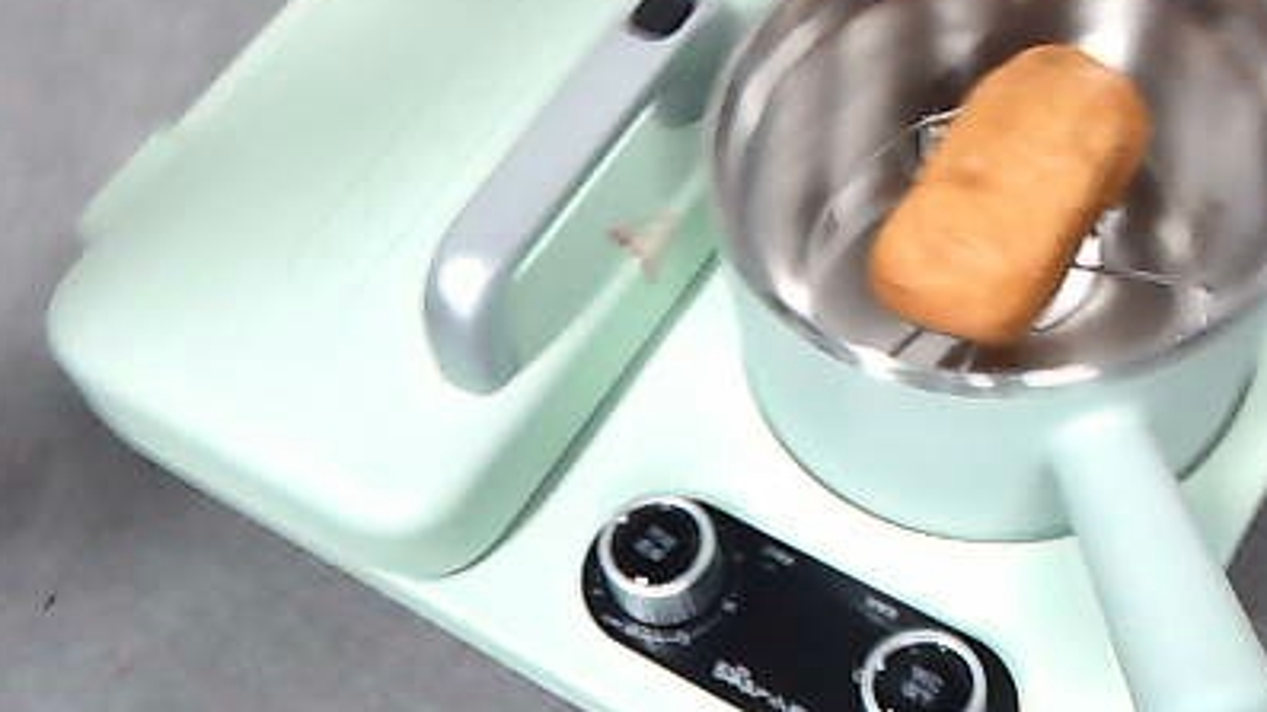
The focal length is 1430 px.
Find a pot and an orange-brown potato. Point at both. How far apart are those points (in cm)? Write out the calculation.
Pot: at (1054, 435), depth ≈ 35.7 cm
Orange-brown potato: at (1048, 142), depth ≈ 36.9 cm
Gap across the image ≈ 7.6 cm
Depth gap = 36.9 - 35.7 = 1.2 cm
Straight-line distance = sqrt(gap across the image^2 + depth gap^2) = sqrt(7.6^2 + 1.2^2) = 7.7 cm
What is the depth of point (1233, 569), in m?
0.46
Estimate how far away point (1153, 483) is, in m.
0.35
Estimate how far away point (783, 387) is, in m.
0.40
